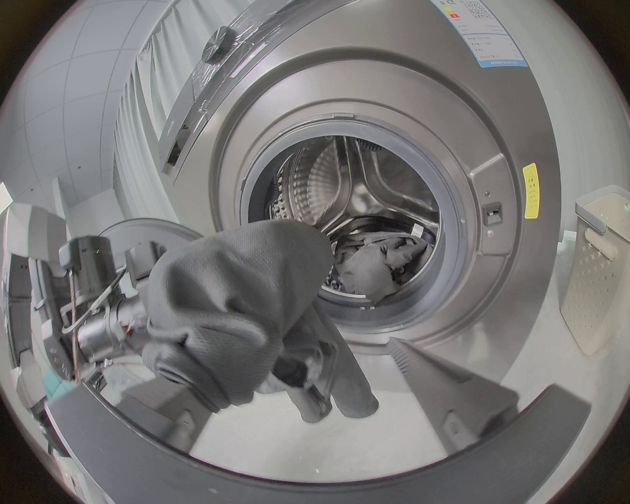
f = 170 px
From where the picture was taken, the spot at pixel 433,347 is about 229 millimeters away.
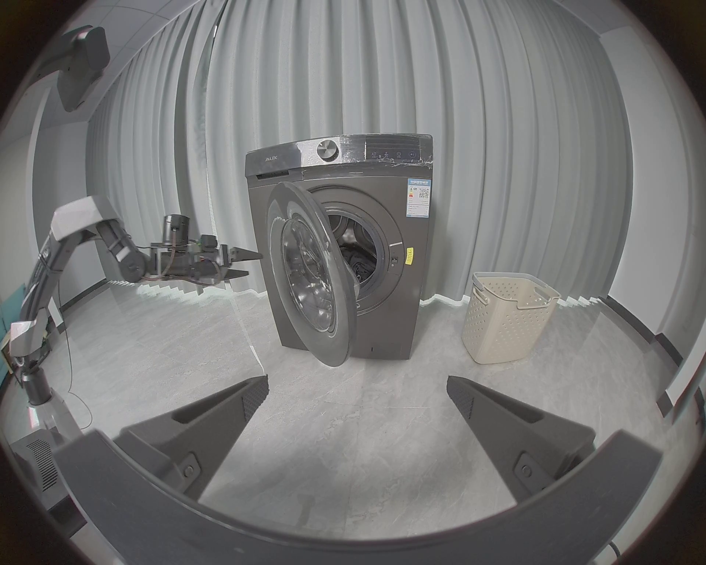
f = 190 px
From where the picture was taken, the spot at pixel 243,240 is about 1223 millimeters away.
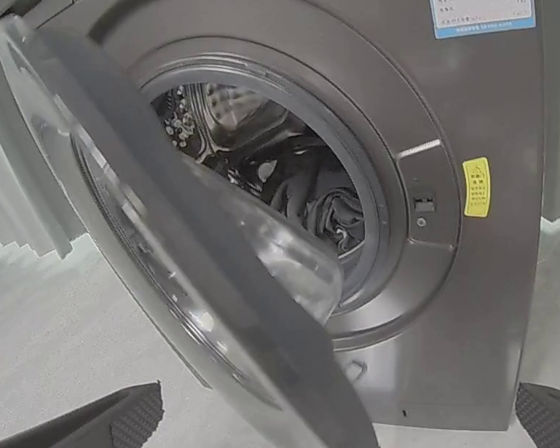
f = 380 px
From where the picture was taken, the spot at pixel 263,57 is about 289 millimeters away.
